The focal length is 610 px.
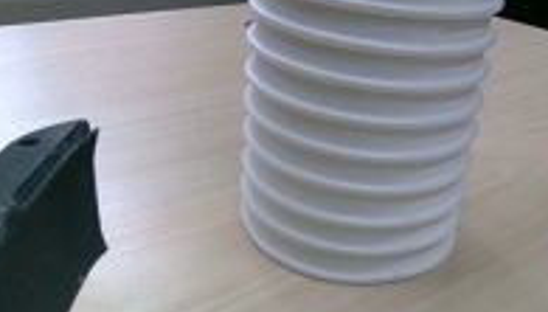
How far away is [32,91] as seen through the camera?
0.362 m

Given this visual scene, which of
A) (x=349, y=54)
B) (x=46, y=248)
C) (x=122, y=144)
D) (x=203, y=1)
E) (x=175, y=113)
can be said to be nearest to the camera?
(x=46, y=248)

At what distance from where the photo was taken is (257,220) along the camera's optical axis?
0.232 meters

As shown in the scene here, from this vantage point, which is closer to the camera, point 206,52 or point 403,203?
point 403,203

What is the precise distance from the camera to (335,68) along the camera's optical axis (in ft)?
0.620

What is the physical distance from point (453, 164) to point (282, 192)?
2.39 inches

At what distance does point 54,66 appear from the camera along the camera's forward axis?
40.6 centimetres

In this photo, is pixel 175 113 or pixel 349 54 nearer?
pixel 349 54

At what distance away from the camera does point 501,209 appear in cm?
27.5

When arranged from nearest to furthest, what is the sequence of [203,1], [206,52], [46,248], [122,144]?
[46,248]
[122,144]
[206,52]
[203,1]

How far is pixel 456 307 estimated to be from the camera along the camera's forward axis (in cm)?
21.2

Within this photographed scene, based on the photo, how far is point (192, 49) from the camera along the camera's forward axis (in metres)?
0.465

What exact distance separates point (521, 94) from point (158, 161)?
0.263 m

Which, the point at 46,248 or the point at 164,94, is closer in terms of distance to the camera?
the point at 46,248

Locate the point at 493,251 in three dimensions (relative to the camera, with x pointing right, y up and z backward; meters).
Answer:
(0.087, -0.037, -0.244)

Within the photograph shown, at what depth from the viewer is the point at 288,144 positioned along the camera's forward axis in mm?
208

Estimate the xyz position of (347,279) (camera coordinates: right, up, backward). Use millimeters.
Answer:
(26, -43, -218)

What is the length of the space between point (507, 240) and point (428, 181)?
65mm

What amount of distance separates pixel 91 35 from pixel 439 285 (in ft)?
1.163

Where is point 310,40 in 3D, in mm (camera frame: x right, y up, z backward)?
(11, 36, -187)

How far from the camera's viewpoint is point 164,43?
46.9 cm

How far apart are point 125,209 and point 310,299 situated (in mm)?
89

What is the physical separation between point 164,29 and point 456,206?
0.348 metres
